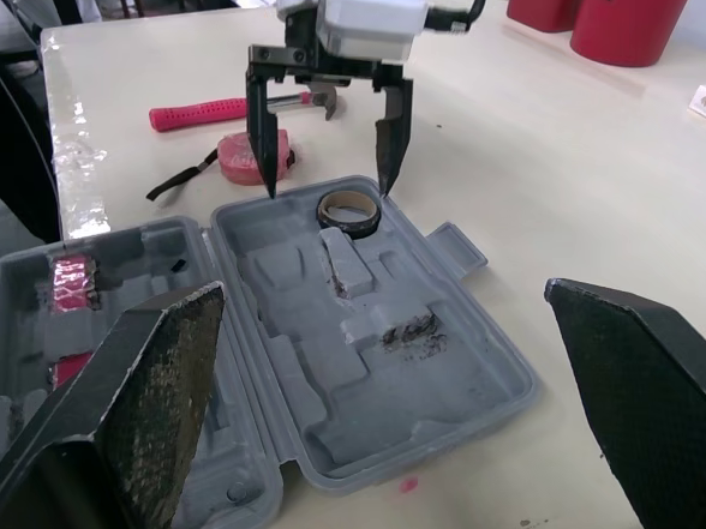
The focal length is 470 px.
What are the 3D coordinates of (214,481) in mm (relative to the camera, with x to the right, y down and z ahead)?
(-59, 92, 193)

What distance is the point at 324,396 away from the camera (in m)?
0.223

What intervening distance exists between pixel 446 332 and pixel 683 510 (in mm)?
190

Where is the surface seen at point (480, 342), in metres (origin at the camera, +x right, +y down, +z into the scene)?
(0.067, 0.041, 0.246)

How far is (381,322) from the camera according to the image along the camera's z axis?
248 mm

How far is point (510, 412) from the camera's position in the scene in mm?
215

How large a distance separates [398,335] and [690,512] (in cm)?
18.7

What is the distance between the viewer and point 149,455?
64 millimetres

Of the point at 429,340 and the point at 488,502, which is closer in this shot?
the point at 488,502

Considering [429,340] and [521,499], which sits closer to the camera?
[521,499]

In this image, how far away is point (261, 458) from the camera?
19.1 centimetres

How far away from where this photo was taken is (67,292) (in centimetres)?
25.4

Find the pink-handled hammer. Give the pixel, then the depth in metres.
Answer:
[198,110], 0.424 metres

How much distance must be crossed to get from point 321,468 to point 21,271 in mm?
214

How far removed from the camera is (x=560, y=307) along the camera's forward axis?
96 millimetres

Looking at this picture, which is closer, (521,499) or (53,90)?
(521,499)

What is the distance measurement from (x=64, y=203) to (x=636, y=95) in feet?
1.862

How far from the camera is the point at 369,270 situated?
0.283 meters
